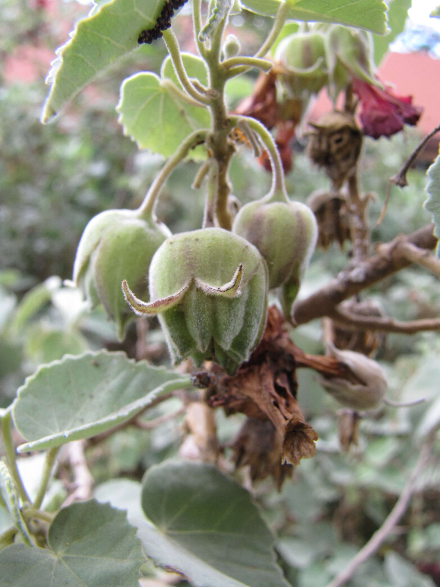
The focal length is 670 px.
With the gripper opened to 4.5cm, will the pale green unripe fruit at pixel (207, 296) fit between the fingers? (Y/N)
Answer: Y
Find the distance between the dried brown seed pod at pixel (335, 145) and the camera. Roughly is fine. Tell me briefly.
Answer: The distance from the camera to the dried brown seed pod at pixel (335, 145) is 13cm.
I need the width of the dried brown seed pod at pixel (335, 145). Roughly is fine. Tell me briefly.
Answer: In reality, the dried brown seed pod at pixel (335, 145) is 1cm wide.
